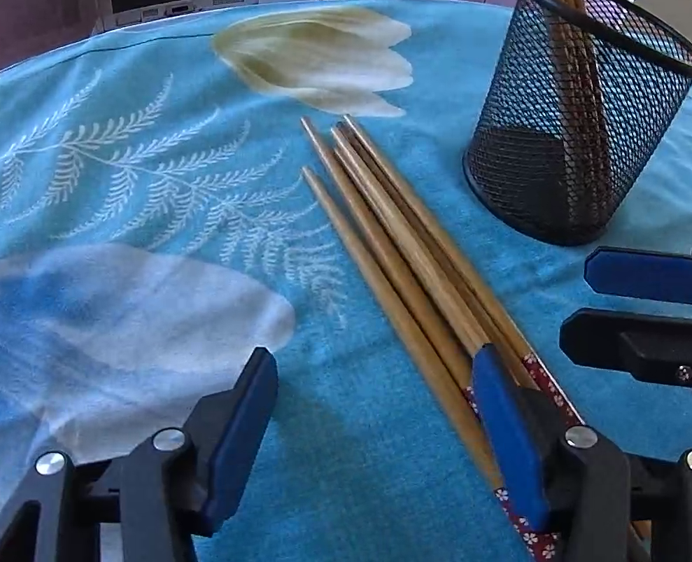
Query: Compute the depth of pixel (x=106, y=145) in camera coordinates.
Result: Approx. 7.0in
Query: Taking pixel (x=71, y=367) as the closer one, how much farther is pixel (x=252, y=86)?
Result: Approx. 3.7in
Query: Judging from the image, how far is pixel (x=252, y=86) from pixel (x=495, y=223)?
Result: Approx. 5.8in
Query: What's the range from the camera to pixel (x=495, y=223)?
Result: Approx. 7.0in
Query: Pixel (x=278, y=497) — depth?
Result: Approx. 4.3in
